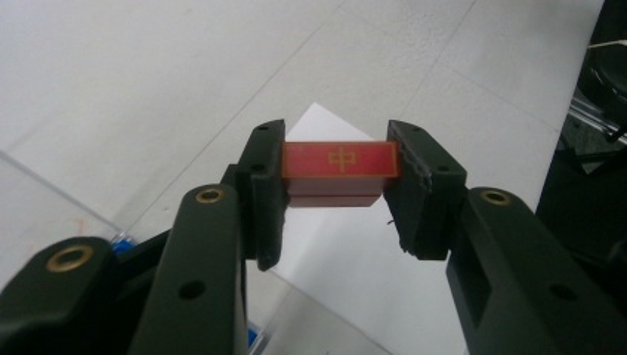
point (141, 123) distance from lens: 20 centimetres
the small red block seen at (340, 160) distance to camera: 10 centimetres
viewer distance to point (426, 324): 17 centimetres
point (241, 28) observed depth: 24 centimetres
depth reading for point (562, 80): 27 centimetres
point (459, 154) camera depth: 22 centimetres
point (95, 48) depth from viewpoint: 22 centimetres
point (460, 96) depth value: 24 centimetres
